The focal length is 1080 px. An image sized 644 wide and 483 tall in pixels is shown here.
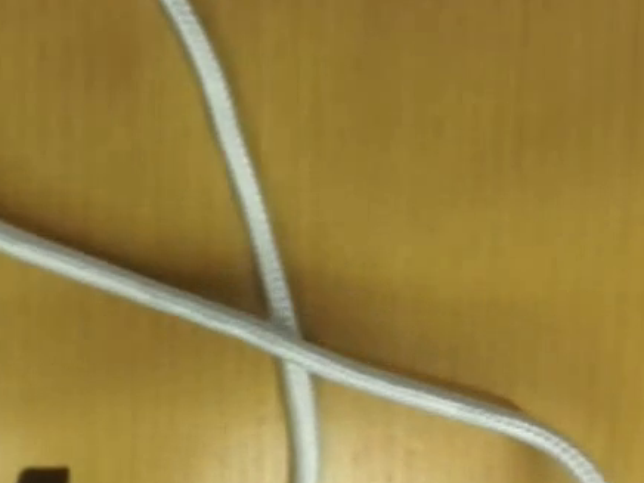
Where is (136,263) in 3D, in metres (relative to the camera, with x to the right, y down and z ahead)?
(-0.044, 0.005, 0.253)

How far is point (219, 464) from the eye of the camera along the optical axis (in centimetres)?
25.7

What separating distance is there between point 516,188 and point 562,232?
16 mm

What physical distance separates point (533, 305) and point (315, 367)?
0.058 m

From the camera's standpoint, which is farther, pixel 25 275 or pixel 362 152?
pixel 362 152

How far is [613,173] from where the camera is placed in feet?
0.922

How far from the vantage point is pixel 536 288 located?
27.6 cm

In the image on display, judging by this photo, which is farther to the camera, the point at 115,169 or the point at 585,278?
the point at 585,278

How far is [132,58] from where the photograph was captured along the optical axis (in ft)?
0.832

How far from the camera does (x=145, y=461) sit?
0.828 ft

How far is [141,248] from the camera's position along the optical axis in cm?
25.4

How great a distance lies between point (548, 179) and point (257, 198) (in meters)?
0.072

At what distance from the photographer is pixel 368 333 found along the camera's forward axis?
0.873 ft

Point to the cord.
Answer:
(155, 293)

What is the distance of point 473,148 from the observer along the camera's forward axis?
0.897 feet

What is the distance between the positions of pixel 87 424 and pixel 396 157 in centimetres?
9.8

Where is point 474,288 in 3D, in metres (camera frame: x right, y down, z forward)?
(0.036, 0.012, 0.273)

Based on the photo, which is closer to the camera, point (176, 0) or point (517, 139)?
point (176, 0)
